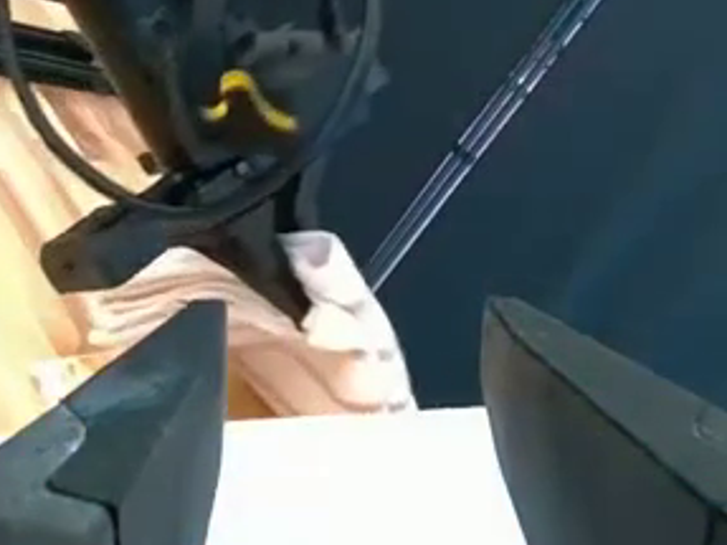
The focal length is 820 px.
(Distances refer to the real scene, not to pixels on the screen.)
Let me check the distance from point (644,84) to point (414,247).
21.9 in
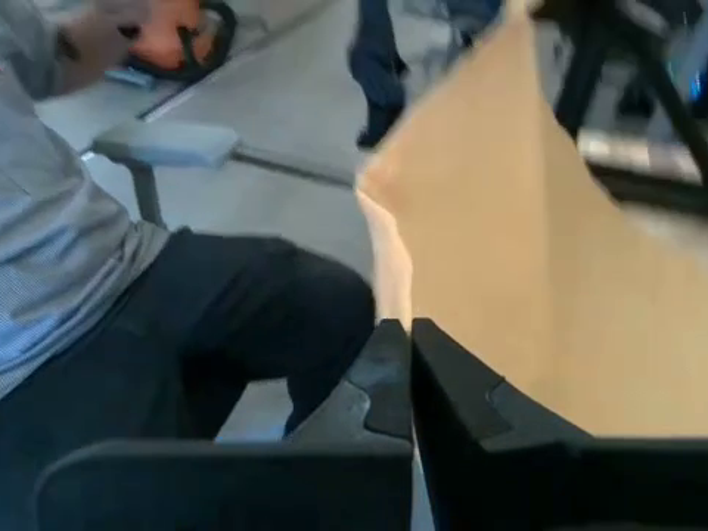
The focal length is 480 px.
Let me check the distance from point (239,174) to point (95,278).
65.1 in
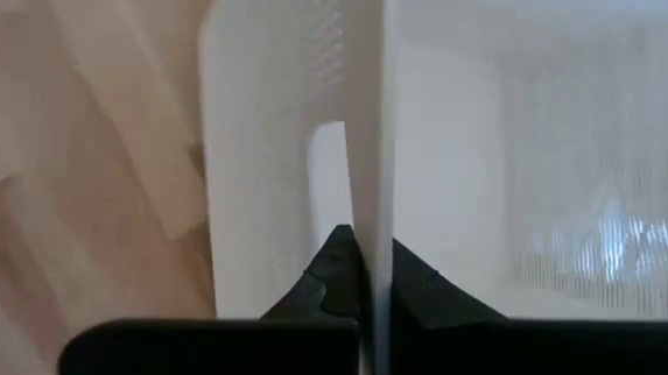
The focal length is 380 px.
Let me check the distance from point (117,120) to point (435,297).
9.8 in
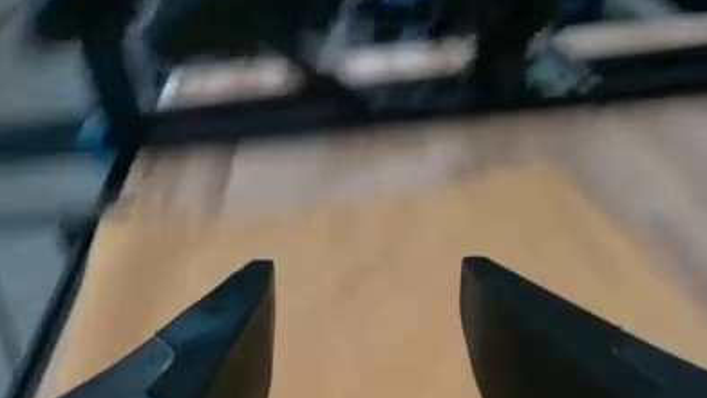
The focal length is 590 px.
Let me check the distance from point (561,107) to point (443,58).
6.3 in
